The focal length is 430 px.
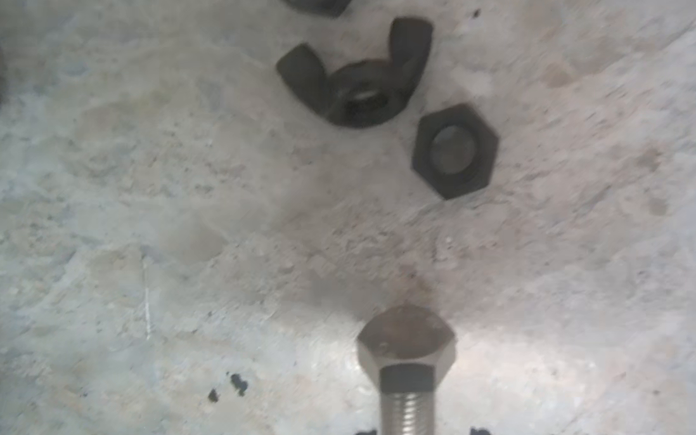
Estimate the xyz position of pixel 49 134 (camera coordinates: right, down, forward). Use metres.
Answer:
(-0.076, -0.021, 0.127)

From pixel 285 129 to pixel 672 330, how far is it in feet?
0.419

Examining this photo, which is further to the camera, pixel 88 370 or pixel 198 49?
pixel 88 370

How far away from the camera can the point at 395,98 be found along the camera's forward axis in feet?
0.335

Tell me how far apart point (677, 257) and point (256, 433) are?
13.8cm

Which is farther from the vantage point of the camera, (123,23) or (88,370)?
(88,370)

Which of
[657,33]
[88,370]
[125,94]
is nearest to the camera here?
[657,33]

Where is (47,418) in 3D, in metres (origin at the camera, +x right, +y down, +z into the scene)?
(-0.088, 0.056, 0.149)

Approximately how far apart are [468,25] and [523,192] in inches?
1.75

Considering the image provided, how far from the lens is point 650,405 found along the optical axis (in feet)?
0.401

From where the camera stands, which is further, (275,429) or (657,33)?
(275,429)

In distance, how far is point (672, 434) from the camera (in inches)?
4.87

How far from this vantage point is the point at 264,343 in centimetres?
13.4

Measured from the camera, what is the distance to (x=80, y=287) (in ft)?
0.448

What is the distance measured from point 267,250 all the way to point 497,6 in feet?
0.287

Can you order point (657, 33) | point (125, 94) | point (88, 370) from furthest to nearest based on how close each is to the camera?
point (88, 370)
point (125, 94)
point (657, 33)

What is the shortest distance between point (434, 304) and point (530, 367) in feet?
0.118

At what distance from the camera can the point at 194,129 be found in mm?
121

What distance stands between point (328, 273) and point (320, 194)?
0.071 feet

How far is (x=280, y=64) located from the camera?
10.9cm

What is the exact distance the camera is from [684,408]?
0.396ft

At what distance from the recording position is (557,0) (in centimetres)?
10.0

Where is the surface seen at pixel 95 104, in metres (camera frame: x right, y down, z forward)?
(-0.063, -0.028, 0.123)
